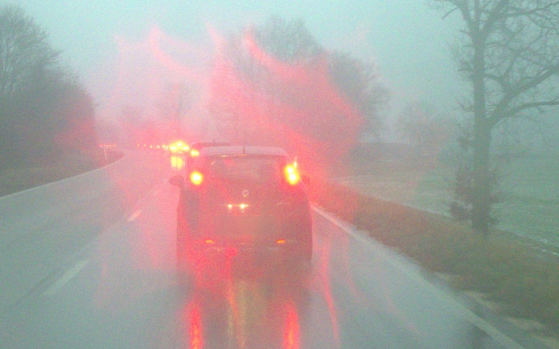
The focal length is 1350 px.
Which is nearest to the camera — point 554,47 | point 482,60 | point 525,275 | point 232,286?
point 525,275

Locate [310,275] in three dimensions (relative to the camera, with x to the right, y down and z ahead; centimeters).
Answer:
(35, 115, 1540)

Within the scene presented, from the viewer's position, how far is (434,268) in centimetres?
1586

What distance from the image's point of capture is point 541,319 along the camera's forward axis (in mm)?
11666

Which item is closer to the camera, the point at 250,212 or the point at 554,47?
the point at 250,212

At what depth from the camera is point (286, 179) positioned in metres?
15.6

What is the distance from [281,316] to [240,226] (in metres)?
1.13

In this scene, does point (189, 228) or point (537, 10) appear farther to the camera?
point (537, 10)

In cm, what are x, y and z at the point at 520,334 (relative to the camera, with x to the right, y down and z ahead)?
(200, 132, 1129)

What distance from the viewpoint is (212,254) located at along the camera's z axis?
1548 centimetres

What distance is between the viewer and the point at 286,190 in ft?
50.9

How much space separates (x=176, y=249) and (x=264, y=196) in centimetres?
118

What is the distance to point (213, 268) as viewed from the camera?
15462mm

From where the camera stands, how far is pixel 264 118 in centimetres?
1556

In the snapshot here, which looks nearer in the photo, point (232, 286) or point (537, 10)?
point (232, 286)

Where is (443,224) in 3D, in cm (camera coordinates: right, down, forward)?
(256, 77, 2119)

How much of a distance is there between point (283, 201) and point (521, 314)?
14.7 feet

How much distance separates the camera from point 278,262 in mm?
15456

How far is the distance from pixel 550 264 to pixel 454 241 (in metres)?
4.62

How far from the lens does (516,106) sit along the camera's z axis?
32.1 metres

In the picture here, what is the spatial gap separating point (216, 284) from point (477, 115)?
706 inches

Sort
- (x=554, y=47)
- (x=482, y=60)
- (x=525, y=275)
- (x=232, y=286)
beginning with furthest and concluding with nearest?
(x=482, y=60) → (x=554, y=47) → (x=232, y=286) → (x=525, y=275)

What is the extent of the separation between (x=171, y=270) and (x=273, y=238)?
123 centimetres
